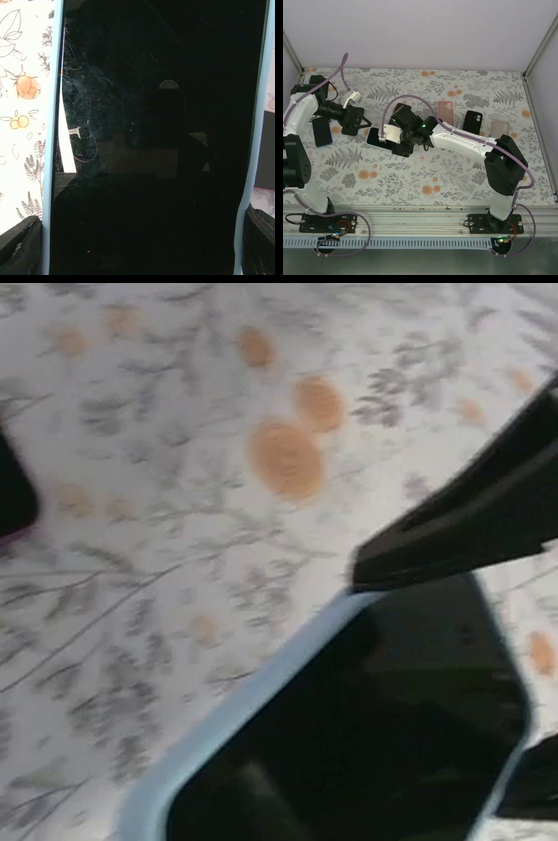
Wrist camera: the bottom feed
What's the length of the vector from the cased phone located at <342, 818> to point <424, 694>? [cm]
5.0
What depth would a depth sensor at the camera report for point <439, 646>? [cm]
23.9
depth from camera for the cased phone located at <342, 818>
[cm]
18.9
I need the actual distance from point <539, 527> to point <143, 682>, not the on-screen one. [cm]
15.7
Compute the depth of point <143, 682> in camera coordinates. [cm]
29.7
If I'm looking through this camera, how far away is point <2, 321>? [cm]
31.9
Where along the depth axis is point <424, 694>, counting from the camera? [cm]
22.7
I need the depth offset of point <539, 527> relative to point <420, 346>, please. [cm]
-26.9
